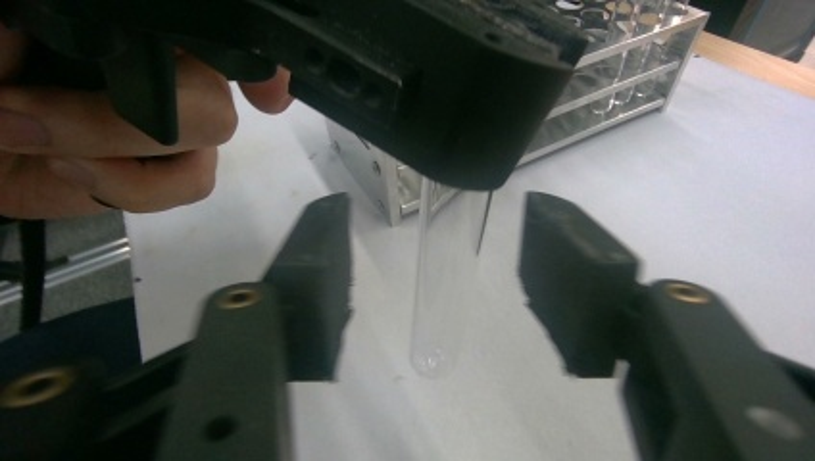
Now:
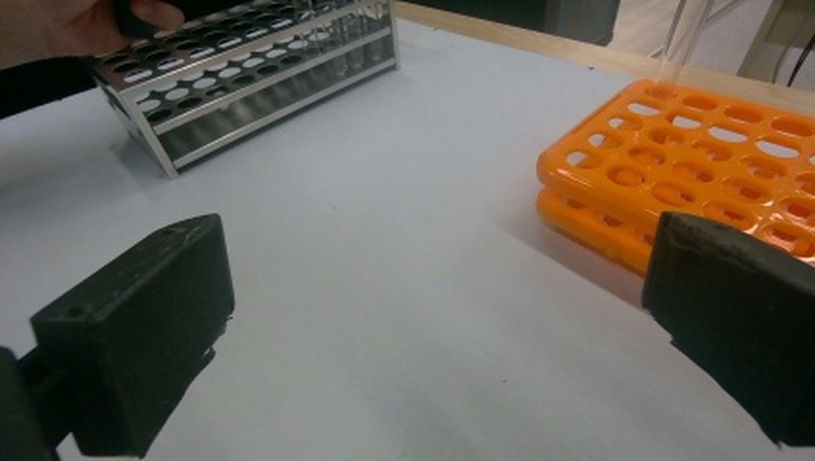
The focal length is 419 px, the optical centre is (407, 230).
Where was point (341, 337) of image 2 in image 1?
out of view
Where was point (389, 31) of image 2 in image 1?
[676, 67]
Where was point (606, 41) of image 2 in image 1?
[793, 60]
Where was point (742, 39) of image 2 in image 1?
out of view
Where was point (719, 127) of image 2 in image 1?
out of view
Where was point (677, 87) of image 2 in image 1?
out of view
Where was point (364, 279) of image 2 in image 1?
out of view
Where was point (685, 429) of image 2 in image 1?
out of view
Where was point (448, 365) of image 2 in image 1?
out of view
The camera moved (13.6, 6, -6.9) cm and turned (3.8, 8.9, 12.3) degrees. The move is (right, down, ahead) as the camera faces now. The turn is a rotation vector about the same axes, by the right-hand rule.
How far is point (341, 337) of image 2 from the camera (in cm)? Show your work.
Match in image 1: out of view, so can't triangulate
Depth by eye ≈ 20.9 cm
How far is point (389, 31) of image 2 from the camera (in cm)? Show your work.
Match in image 1: (676, 67)
Lens distortion: small
Without the rotation = (676, 67) rotated by (-3.8, -8.9, -12.3) degrees = (554, 67)
Parallax in x = 554 - 389 = 165 px
Pixels from centre = 554 - 407 = 147 px
Depth = (focal length * move right - pixels from centre * move ahead) / parallax = (419 * 13.6 - 147 * (-6.9)) / 165 = (5698.4 - (-1014.3)) / 165 = 6712.7 / 165 = 40.7 cm
